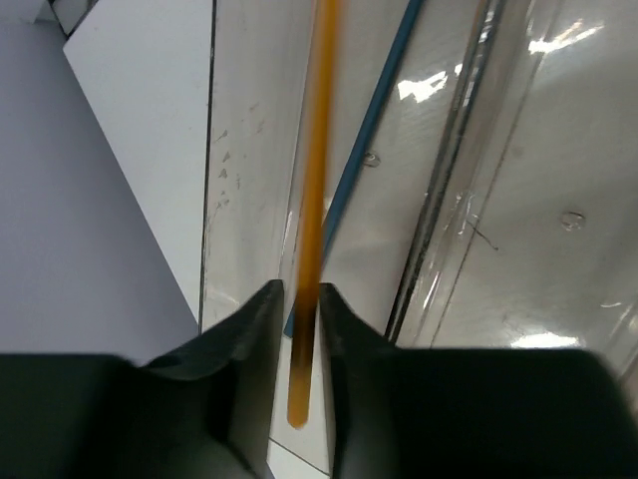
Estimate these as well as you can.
[INFO] point (x=597, y=156) or point (x=536, y=270) in front: Point (x=597, y=156)
[INFO] point (x=372, y=230) depth value: 18 centimeters
[INFO] lens-to-point (x=574, y=83) distance: 13 centimeters
[INFO] depth to point (x=565, y=272): 14 centimeters
[INFO] point (x=18, y=213) depth: 23 centimeters
